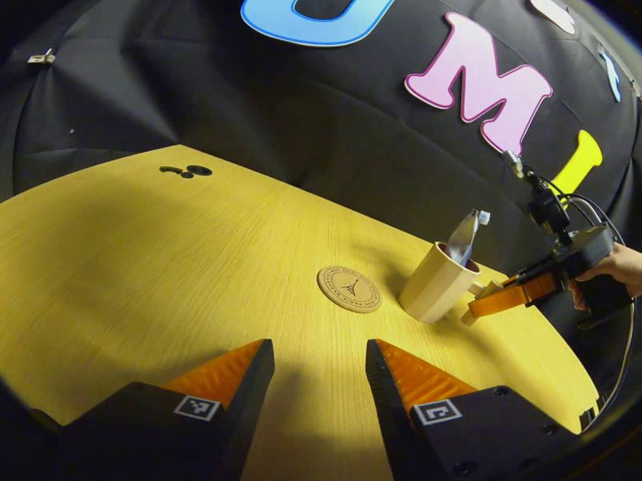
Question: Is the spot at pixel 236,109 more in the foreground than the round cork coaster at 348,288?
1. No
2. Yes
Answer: 1

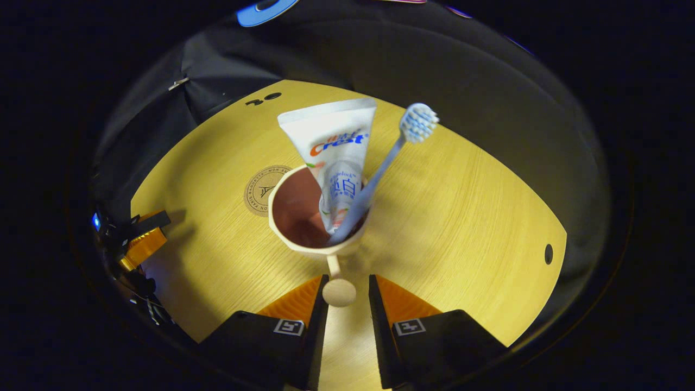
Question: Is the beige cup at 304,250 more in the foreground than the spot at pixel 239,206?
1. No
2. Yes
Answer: 2

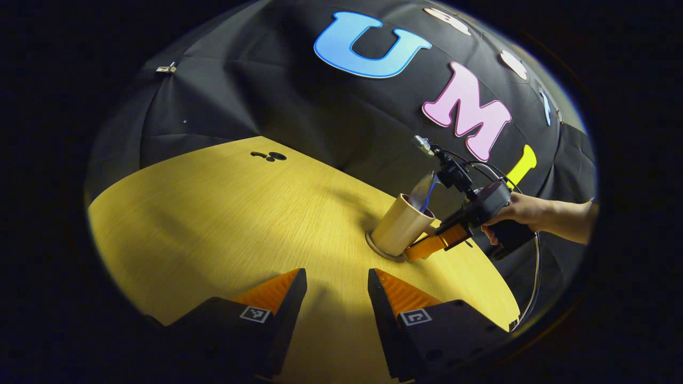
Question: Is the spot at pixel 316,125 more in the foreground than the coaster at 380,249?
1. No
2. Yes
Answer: 1

